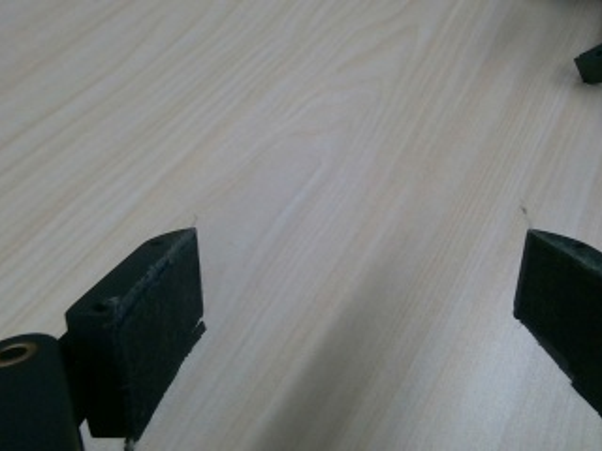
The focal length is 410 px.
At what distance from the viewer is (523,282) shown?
90mm

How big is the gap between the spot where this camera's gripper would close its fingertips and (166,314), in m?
0.054

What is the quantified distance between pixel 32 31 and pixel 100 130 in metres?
0.098

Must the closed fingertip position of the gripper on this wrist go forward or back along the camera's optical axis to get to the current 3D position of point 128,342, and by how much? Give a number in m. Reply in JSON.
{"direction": "back", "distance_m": 0.044}

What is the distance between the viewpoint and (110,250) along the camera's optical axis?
0.610 feet

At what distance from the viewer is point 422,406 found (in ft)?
0.504

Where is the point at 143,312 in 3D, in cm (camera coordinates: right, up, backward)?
(-2.7, -1.5, -7.3)

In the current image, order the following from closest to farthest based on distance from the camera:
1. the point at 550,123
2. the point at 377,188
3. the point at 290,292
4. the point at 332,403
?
the point at 332,403 < the point at 290,292 < the point at 377,188 < the point at 550,123

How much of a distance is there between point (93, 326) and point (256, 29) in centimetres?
23.8

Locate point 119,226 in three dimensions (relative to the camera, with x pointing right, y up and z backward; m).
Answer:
(-0.083, 0.000, -0.192)

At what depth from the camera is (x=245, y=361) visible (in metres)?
0.163

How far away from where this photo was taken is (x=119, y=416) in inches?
2.71

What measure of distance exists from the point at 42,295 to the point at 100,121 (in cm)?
9.6

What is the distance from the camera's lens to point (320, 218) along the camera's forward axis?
0.632 ft

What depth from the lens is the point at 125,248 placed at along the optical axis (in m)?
0.186

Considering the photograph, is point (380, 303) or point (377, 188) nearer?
point (380, 303)

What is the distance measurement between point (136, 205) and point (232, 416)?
0.345ft

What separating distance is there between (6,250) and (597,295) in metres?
0.217

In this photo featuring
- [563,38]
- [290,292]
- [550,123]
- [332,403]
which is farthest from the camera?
[563,38]

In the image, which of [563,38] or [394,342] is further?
[563,38]

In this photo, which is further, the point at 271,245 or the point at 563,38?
the point at 563,38

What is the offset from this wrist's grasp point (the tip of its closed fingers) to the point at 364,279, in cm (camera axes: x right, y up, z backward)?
(1.2, -1.6, -6.5)

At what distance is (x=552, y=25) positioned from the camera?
0.857 feet

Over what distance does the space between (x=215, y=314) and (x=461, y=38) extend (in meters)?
0.225

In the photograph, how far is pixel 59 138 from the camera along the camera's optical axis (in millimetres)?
217

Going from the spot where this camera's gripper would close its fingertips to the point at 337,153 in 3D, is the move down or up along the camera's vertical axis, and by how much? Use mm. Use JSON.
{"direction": "up", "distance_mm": 45}

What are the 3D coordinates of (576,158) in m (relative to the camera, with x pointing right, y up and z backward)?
(0.148, 0.036, -0.209)
